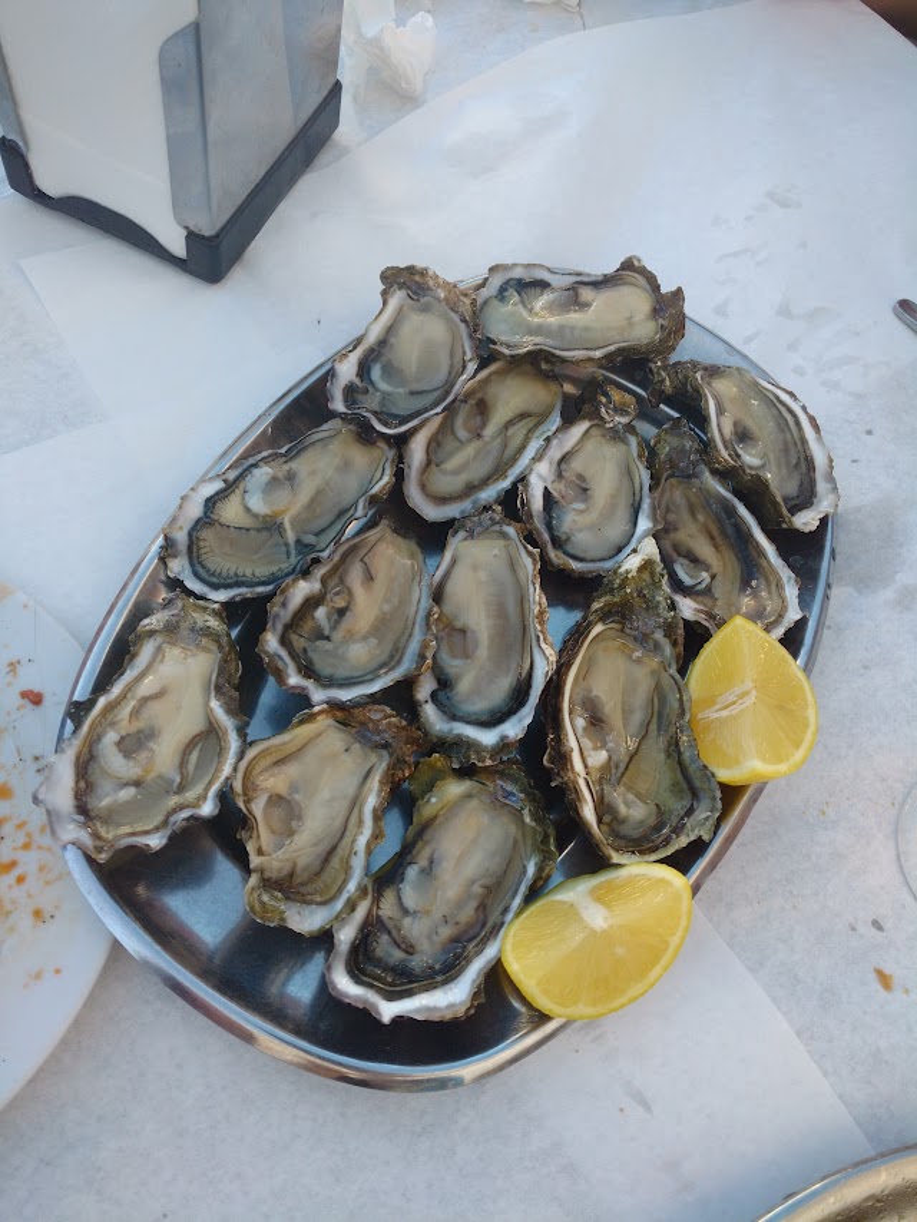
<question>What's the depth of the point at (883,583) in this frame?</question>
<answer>0.594 m</answer>
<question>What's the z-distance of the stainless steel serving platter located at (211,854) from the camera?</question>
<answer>0.497 m</answer>
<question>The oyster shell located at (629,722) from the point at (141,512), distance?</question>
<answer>0.218 m</answer>
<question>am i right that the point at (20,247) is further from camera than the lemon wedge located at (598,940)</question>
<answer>yes</answer>
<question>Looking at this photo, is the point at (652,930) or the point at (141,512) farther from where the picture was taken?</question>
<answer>the point at (141,512)</answer>
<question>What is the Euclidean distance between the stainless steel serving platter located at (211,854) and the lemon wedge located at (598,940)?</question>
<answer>0.132 m</answer>
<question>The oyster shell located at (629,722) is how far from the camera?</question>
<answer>0.527 m</answer>
